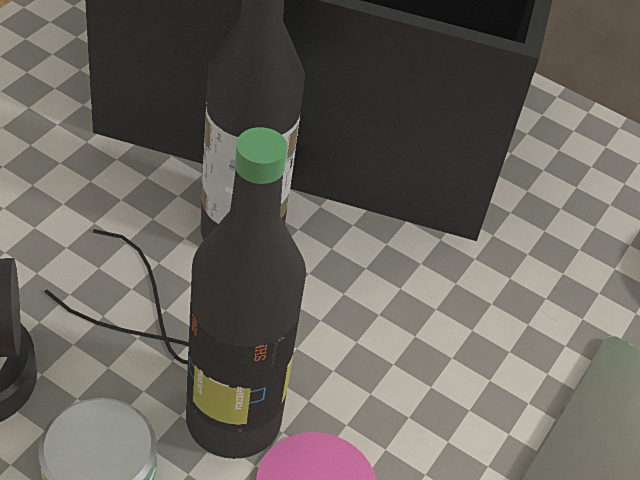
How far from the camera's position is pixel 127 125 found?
3.399 ft

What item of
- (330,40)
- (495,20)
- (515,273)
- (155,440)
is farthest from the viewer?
(495,20)

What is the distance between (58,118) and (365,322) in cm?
36.7

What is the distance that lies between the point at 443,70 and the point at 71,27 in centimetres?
45.5

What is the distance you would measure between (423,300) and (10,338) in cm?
36.5

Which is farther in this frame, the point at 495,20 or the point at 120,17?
the point at 495,20

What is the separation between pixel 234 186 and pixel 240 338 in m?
0.115

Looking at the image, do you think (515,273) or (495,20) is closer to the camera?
(515,273)

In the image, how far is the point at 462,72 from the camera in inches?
34.87

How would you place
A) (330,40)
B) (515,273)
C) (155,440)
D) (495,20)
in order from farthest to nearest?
(495,20) > (515,273) > (330,40) > (155,440)

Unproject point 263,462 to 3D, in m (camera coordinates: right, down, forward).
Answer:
(-0.043, 0.170, 0.843)

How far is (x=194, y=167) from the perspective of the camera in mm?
1042

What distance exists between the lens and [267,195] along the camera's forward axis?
2.157ft

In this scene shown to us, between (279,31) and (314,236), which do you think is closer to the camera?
(279,31)

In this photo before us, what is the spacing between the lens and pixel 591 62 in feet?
4.995

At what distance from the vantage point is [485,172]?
95.7 cm

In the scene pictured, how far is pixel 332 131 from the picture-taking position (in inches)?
38.22

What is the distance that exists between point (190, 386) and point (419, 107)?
30.5 centimetres

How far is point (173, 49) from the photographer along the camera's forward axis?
95.2 cm

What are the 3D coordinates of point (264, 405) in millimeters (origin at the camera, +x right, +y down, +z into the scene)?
(-40, 120, 799)

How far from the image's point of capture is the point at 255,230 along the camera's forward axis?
2.224 feet

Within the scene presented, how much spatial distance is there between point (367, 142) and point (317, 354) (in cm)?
19.3

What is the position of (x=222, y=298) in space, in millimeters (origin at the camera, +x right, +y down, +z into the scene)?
(-62, 37, 704)
